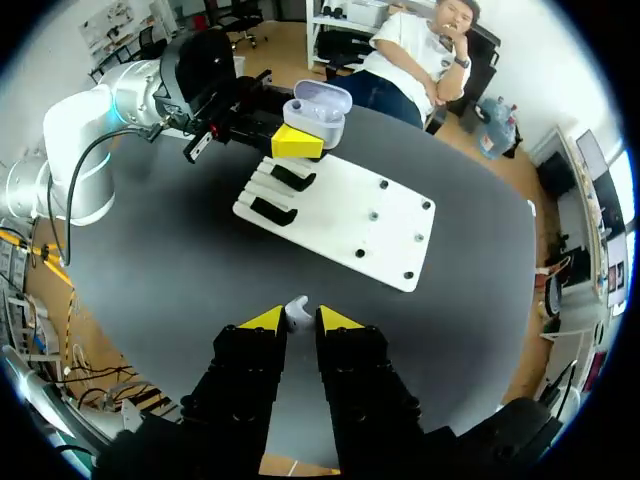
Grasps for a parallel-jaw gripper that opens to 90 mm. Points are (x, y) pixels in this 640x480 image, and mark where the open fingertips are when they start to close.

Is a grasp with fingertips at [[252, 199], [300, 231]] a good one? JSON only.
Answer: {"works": true}

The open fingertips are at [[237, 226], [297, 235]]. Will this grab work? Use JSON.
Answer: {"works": false, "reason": "slips"}

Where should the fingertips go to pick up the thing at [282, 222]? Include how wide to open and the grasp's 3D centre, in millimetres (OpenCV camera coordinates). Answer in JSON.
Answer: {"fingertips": [[267, 229], [281, 203]], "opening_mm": 43, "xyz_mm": [-48, -24, 298]}

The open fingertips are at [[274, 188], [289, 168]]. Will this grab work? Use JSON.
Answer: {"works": true}

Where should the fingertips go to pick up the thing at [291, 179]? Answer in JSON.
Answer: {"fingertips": [[286, 194], [298, 172]]}

